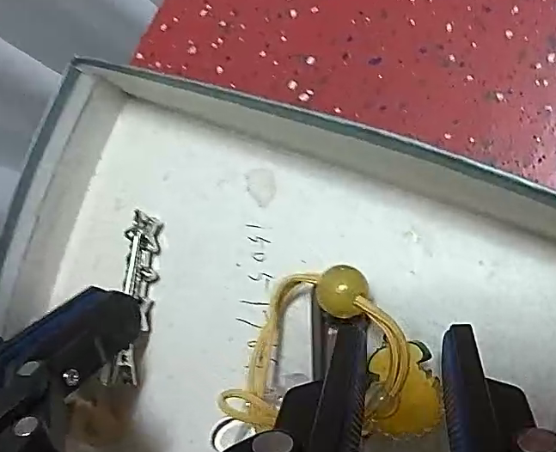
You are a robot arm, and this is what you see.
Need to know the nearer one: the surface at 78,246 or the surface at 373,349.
the surface at 373,349

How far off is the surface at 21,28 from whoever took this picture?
333 mm

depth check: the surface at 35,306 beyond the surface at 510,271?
yes

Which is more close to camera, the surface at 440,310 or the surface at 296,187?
the surface at 440,310

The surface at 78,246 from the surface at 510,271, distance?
170 mm

